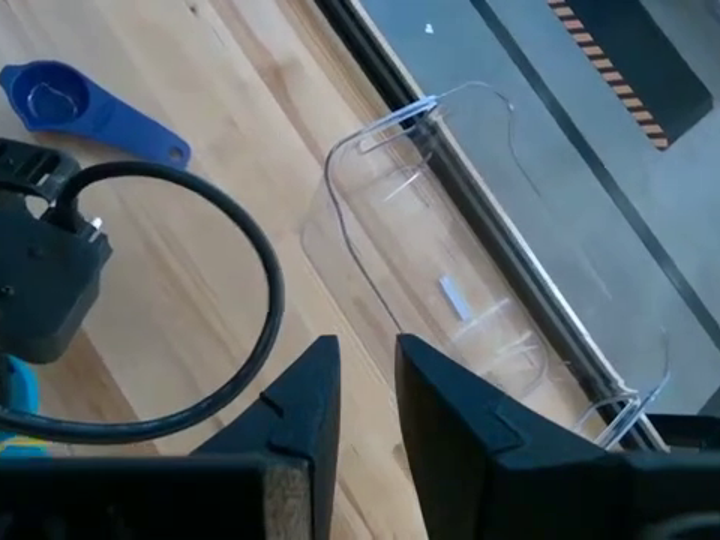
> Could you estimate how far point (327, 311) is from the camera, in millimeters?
About 386 millimeters.
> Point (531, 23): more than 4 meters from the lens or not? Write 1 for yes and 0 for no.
0
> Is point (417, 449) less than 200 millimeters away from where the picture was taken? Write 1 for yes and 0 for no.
1
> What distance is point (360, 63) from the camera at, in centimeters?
About 46.4 centimeters.
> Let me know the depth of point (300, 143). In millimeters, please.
About 418 millimeters.
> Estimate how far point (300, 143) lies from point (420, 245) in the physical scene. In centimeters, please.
About 13.7 centimeters.
